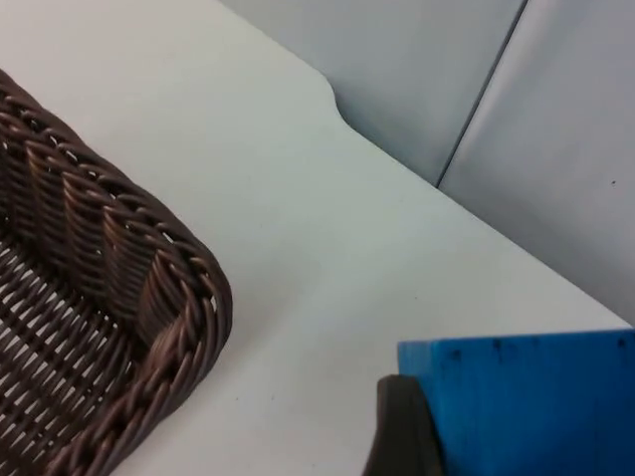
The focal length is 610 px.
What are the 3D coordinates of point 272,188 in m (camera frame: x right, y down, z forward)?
(-0.037, -0.041, 0.501)

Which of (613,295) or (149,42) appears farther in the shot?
(149,42)

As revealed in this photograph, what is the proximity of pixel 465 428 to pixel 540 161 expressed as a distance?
410 mm

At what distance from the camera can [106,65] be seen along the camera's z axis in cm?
54.9

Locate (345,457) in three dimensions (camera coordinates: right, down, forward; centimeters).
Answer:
(1.8, 14.3, 39.8)

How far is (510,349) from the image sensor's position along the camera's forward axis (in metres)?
0.10

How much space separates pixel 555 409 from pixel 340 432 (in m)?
0.33

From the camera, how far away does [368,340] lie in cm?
44.1

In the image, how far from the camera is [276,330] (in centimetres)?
43.8

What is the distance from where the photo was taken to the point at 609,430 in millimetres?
96

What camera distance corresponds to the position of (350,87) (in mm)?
562

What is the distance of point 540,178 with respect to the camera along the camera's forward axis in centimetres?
48.1

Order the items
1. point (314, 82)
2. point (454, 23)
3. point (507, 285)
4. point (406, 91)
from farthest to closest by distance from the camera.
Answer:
point (314, 82) → point (406, 91) → point (507, 285) → point (454, 23)

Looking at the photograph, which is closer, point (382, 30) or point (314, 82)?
point (382, 30)

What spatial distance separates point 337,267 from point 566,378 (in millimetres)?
372

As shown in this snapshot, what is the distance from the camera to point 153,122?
20.56 inches

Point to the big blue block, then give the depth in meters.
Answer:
(528, 397), 0.098 meters

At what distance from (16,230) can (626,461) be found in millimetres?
414
